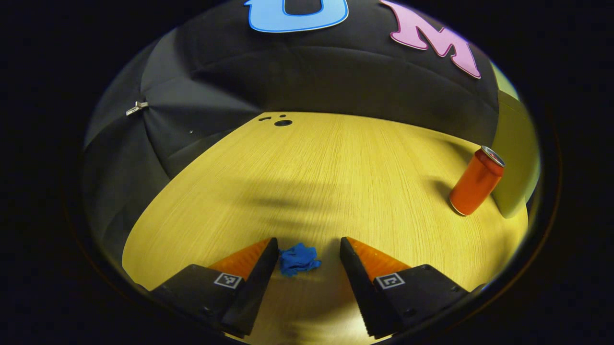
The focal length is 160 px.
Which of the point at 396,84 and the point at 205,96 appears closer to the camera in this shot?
the point at 396,84

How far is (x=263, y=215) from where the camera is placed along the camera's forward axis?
6.78 inches

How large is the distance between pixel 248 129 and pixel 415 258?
0.477 meters

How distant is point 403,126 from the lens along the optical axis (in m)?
0.410

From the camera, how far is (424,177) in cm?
21.7

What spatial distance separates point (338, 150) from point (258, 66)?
399 millimetres

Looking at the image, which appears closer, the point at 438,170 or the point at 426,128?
the point at 438,170

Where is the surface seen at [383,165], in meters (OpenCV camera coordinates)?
(0.133, -0.024, 0.245)

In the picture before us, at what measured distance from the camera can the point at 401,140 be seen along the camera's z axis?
1.070 feet

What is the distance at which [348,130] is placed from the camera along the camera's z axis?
0.363 metres

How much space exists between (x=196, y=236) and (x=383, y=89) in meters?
0.553

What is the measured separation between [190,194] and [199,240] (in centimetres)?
10.3

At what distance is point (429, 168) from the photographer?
23.6 centimetres

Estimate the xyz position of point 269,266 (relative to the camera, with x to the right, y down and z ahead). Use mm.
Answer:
(-31, 82, 104)

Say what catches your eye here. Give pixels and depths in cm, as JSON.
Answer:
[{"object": "small blue crumpled paper", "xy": [298, 259], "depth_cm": 12.2}]

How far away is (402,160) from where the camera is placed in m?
0.258

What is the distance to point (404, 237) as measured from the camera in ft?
0.451

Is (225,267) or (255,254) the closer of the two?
(225,267)
